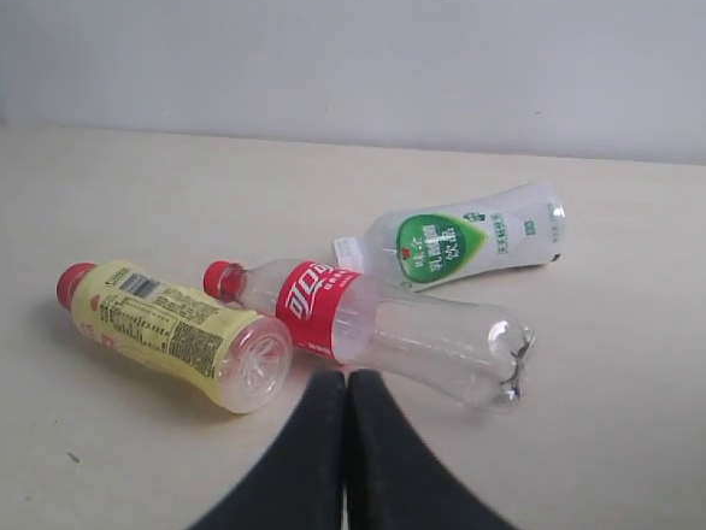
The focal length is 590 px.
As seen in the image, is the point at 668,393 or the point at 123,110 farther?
the point at 123,110

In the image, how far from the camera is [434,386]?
0.387 m

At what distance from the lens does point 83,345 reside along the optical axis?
466 millimetres

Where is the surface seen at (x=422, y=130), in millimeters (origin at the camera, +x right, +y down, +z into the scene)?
(82, -159, 699)

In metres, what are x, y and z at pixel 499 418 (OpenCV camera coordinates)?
(0.089, 0.093, 0.367)

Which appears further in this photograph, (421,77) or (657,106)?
(421,77)

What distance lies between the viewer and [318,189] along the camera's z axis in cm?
64.8

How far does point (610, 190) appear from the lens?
57.3 centimetres

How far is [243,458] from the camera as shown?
36.2cm

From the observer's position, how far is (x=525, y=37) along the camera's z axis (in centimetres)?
59.3

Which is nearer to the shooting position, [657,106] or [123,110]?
[657,106]

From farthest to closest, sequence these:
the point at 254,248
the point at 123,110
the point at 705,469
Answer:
1. the point at 123,110
2. the point at 254,248
3. the point at 705,469

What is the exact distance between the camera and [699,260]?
47.2cm

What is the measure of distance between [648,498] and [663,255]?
22.8cm

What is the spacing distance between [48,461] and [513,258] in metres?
0.349

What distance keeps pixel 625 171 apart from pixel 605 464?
1.183 feet

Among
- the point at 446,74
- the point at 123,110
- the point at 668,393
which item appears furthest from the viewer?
the point at 123,110

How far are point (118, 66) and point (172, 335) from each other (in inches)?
22.54

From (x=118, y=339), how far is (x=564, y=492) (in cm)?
29.4

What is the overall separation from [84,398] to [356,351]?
0.193 meters

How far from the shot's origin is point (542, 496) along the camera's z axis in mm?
323

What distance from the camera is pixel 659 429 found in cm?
35.0

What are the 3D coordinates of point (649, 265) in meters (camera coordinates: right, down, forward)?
(0.232, 0.000, 0.473)
